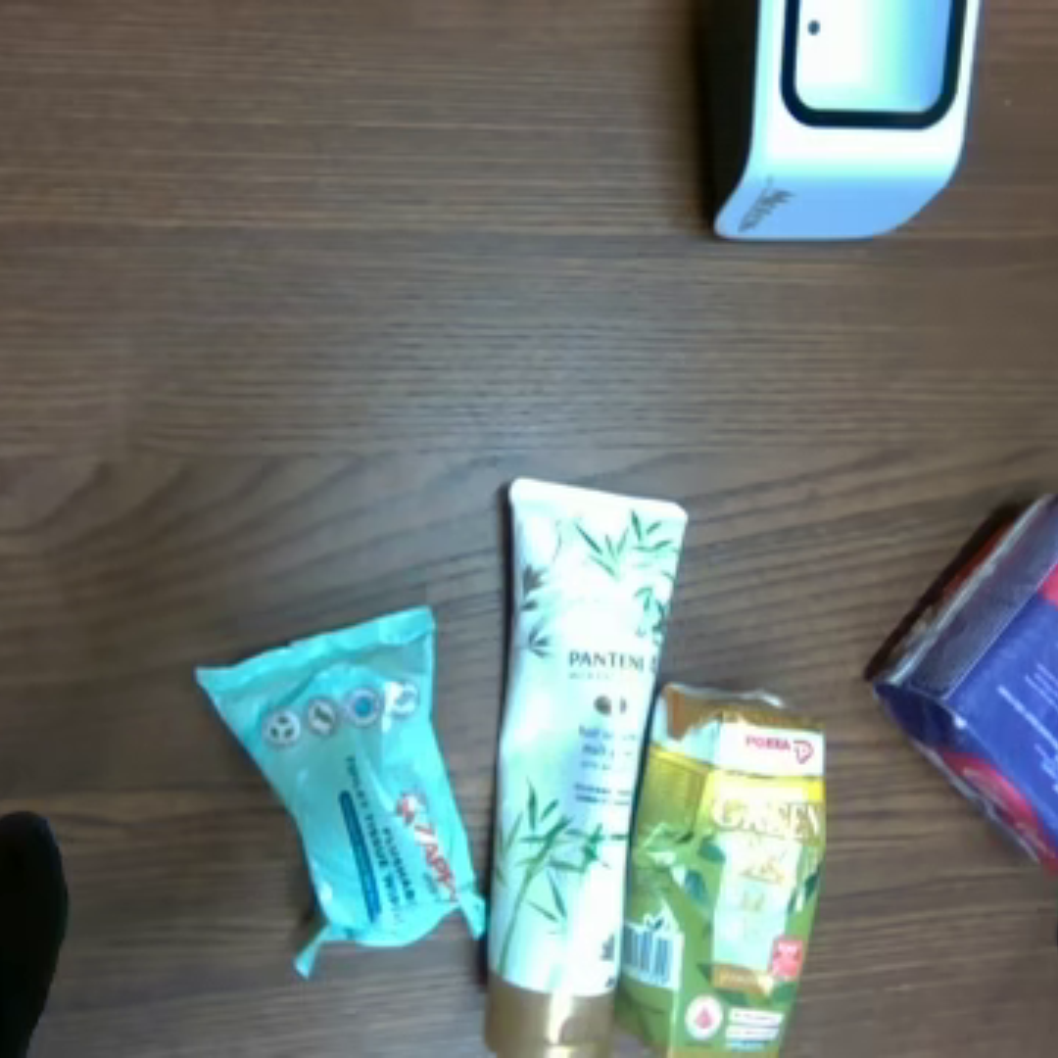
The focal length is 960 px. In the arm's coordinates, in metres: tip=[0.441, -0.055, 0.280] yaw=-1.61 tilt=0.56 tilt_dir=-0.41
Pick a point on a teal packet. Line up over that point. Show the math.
Teal packet: pixel (324, 703)
Where the gripper would land: (382, 662)
Gap right in the picture ≈ -0.020 m
Gap up in the picture ≈ -0.014 m
Picture right, in the arm's axes = (cos(yaw), sin(yaw)) = (cos(-1.61), sin(-1.61)) = (-0.039, -0.999)
Picture up, in the arm's axes = (-sin(yaw), cos(yaw)) = (0.999, -0.039)
Move = gap right × picture right + gap up × picture up = -0.020 × (-0.039, -0.999) + (-0.014) × (0.999, -0.039) = (-0.013, 0.021) m
Target = tip + move = (0.441, -0.055) + (-0.013, 0.021) = (0.428, -0.034) m
Length of the move = √((-0.013)² + 0.021²) = 0.025 m
Lined up already (within 0.02 m)? 0.025 ≥ 0.02, so no
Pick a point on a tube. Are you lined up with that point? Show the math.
Tube: pixel (592, 539)
Where the gripper would land: (382, 662)
Gap right in the picture ≈ 0.080 m
Gap up in the picture ≈ 0.048 m
Picture right, in the arm's axes = (cos(yaw), sin(yaw)) = (cos(-1.61), sin(-1.61)) = (-0.039, -0.999)
Picture up, in the arm's axes = (-sin(yaw), cos(yaw)) = (0.999, -0.039)
Move = gap right × picture right + gap up × picture up = 0.080 × (-0.039, -0.999) + 0.048 × (0.999, -0.039) = (0.045, -0.082) m
Target = tip + move = (0.441, -0.055) + (0.045, -0.082) = (0.486, -0.137) m
Length of the move = √(0.045² + (-0.082)²) = 0.094 m
Lined up (within 0.02 m)? 0.094 ≥ 0.02, so no
